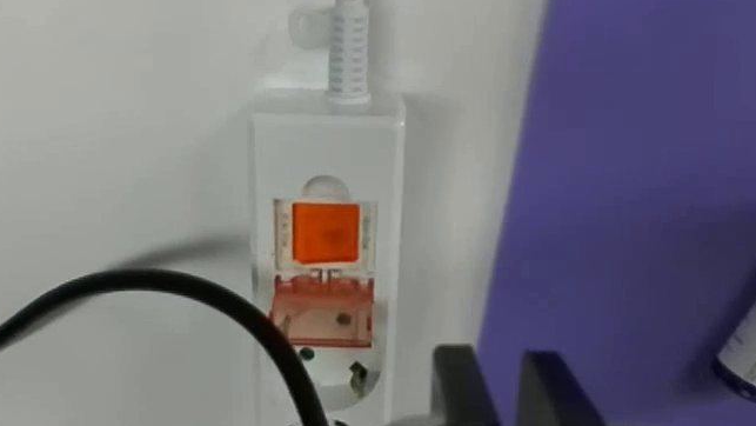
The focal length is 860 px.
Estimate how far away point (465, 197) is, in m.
0.31
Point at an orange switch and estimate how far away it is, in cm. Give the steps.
Location: (327, 223)
Edges: (293, 233), (360, 233)
Size in pixels = 360 - 293 = 67 px
True size ≈ 2.2 cm
Depth = focal length × true size / size in pixels = 860 × 2.2 / 67 = 28.2 cm
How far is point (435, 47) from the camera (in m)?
0.29
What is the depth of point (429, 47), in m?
0.29
